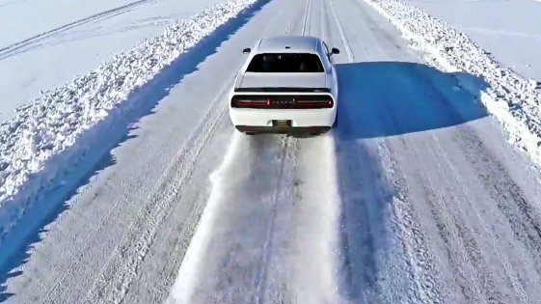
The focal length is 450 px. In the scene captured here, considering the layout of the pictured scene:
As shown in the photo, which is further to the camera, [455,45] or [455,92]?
[455,45]

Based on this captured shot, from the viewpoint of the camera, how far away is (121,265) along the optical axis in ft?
15.4

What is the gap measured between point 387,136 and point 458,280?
11.0 feet

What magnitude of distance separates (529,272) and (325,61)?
14.6ft

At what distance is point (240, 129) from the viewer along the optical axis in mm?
6750

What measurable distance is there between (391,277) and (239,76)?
395cm

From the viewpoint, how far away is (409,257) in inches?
175

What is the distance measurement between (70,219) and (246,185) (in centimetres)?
210

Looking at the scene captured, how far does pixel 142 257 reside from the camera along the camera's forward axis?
15.7ft

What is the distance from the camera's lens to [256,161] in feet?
21.5

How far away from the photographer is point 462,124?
7.58 meters

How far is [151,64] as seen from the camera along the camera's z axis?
499 inches

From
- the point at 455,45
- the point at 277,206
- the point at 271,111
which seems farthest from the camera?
the point at 455,45

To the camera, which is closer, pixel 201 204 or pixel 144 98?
pixel 201 204

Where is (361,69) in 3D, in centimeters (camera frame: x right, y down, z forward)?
(227, -207, 1112)

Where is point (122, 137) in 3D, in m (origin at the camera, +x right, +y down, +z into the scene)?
(-2.45, -0.24, 7.90)

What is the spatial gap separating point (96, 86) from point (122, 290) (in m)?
7.50

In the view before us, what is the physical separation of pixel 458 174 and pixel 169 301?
13.3ft

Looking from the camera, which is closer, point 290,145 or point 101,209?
point 101,209

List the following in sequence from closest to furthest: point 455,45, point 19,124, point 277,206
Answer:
point 277,206
point 19,124
point 455,45

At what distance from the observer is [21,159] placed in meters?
7.11

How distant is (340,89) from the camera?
31.1ft

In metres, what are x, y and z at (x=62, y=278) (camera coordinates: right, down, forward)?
(-2.01, 1.23, 4.64)
